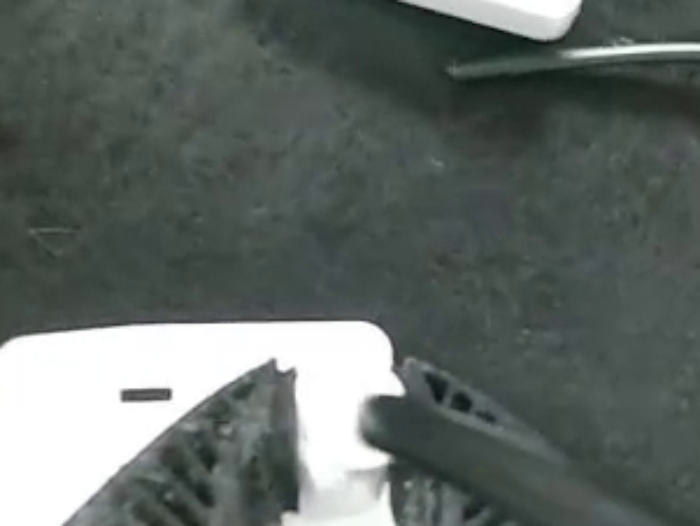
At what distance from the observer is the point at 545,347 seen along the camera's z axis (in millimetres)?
151

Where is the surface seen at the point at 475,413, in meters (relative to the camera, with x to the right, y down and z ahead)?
(0.015, 0.017, 0.122)

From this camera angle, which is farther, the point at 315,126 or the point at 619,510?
the point at 315,126

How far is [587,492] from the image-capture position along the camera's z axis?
9.7 cm

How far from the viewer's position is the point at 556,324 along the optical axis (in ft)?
0.498

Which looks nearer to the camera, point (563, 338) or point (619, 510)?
point (619, 510)

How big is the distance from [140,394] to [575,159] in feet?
0.235

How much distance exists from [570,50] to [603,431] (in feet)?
0.183

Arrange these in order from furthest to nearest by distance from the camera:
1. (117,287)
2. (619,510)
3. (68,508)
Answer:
1. (117,287)
2. (68,508)
3. (619,510)

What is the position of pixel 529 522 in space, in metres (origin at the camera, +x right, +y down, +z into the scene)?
(0.017, 0.024, 0.099)

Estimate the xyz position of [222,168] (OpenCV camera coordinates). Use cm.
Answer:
(-1.8, -1.3, 15.2)

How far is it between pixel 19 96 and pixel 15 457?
0.178 ft

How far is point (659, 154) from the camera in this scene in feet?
0.511

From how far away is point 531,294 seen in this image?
0.500 feet

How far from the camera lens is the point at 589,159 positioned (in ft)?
0.509

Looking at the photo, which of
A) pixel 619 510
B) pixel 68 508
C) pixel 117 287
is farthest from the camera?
pixel 117 287

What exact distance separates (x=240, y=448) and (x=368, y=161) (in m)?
0.054

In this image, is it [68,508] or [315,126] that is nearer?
[68,508]

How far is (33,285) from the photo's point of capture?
149 millimetres

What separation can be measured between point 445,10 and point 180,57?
0.039m

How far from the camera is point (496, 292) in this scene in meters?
0.152

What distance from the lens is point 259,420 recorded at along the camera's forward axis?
0.119 meters
